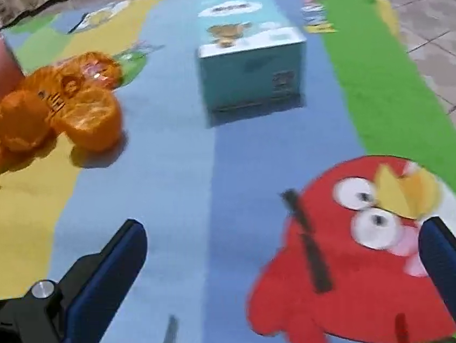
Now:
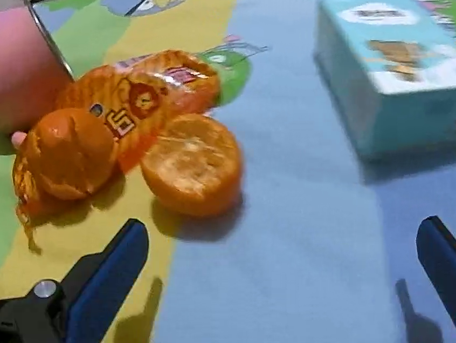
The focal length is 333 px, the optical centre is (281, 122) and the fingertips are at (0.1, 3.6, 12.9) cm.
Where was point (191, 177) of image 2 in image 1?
[87, 121]
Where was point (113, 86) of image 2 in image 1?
[51, 78]
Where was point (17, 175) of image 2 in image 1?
out of view
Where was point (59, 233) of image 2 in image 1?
[13, 175]
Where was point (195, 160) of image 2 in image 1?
[91, 112]
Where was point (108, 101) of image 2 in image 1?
[48, 88]
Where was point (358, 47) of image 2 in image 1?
[201, 32]
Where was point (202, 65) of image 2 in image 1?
[110, 60]
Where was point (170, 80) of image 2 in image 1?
[88, 71]
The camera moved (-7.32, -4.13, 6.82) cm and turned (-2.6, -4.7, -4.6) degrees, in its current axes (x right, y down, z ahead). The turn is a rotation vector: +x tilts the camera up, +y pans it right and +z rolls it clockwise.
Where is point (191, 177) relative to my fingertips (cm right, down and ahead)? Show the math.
In image 1: (87, 121)
Lens distortion: noticeable, but triangulation still works here
With the camera's turn undone = (87, 121) rotated by (2.6, 4.7, 4.6) degrees = (123, 92)
Shift in y = 92 - 177 = -85 px
Pixels from centre = 92 - 122 = -30 px
Depth = (focal length * move down - pixels from centre * move ahead) / shift = (333 * (-4.13) - (-30) * 6.82) / (-85) = (-1375.29 - (-204.6)) / (-85) = -1170.69 / (-85) = 13.8 cm
Right of the camera: about -3.9 cm
Down from the camera: about 2.4 cm
From the fingertips = (right, down, depth) - fingertips = (-3.9, 2.4, 13.8) - (0.1, 3.6, 12.9) = (-4.0, -1.2, 0.9) cm
Between the fingers? maybe
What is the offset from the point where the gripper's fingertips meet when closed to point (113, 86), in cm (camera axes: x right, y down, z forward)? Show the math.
In image 1: (51, 78)
Lens distortion: too large to triangulate
Estimated depth: about 17.4 cm
Right of the camera: about -9.7 cm
Down from the camera: about -2.1 cm
From the fingertips = (right, down, depth) - fingertips = (-9.7, -2.1, 17.4) - (0.1, 3.6, 12.9) = (-9.8, -5.7, 4.5) cm
Between the fingers? no
